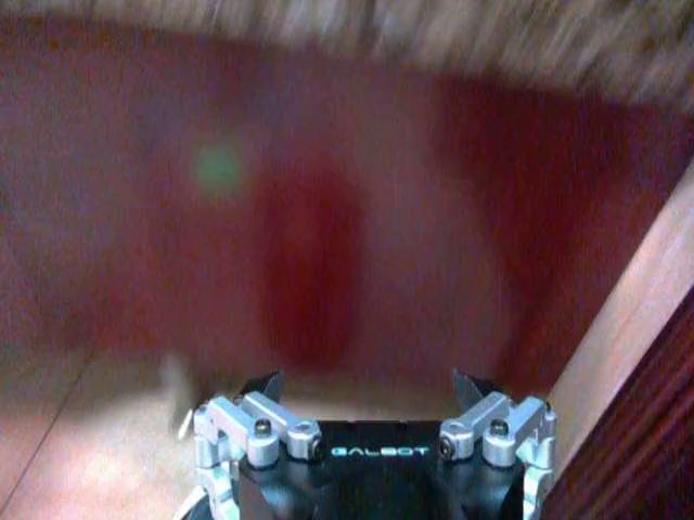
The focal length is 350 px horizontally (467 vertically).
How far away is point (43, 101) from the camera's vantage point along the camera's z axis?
35.4 centimetres
